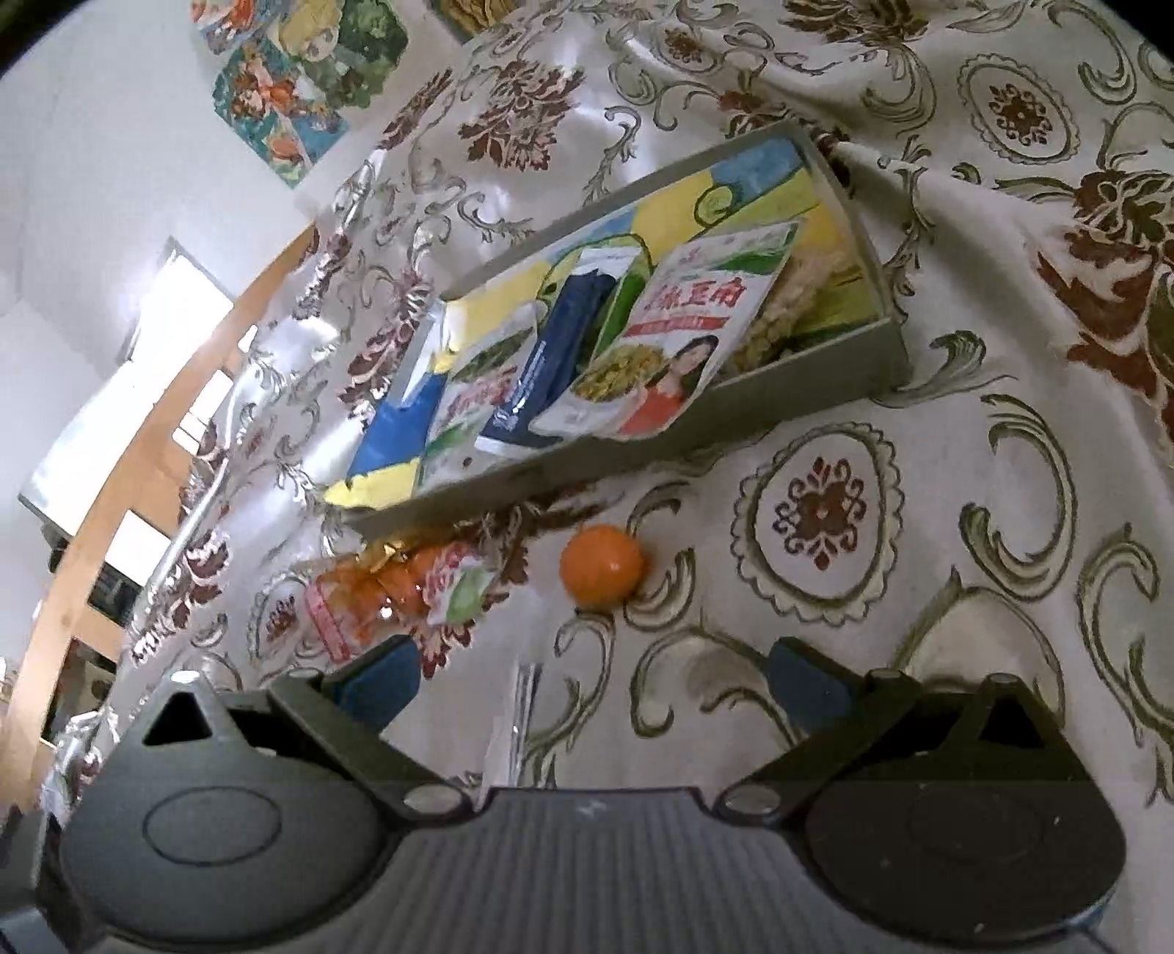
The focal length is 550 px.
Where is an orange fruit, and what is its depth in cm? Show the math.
Position in the image: (601, 564)
Edges: (562, 583), (640, 549)
Size in the image = sqrt((640 - 562)^2 + (583 - 549)^2) = 85 px
Real size: about 3.5 cm
Distance = focal length * real size / size in the image = 550 * 3.5 / 85 = 22.6 cm
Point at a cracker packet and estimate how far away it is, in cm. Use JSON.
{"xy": [706, 289], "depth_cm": 24.7}
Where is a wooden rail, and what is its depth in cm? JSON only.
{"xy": [148, 475], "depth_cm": 55.5}
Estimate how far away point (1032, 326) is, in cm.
13.8
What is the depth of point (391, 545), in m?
0.305
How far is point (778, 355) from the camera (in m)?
0.236
